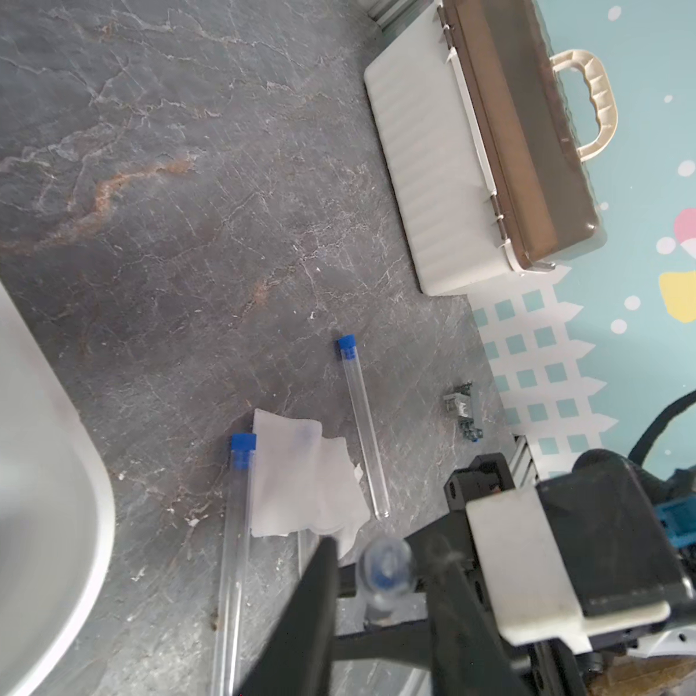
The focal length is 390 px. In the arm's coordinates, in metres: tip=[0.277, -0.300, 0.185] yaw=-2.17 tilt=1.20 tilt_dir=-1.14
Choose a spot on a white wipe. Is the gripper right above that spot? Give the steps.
White wipe: at (304, 475)
Going straight down, the gripper lands at: (99, 551)
Error right in the image ≈ 0.118 m
Error up in the image ≈ 0.045 m
Image right, in the arm's axes = (cos(yaw), sin(yaw)) = (cos(-2.17), sin(-2.17)) = (-0.564, -0.826)
Image up, in the arm's axes = (-sin(yaw), cos(yaw)) = (0.826, -0.564)
Move = error right × image right + error up × image up = 0.118 × (-0.564, -0.826) + 0.045 × (0.826, -0.564) = (-0.029, -0.123) m
Target = tip + move = (0.277, -0.300) + (-0.029, -0.123) = (0.248, -0.423) m
Distance to move = √((-0.029)² + (-0.123)²) = 0.126 m
Lined up (within 0.02 m)? 0.126 ≥ 0.02, so no
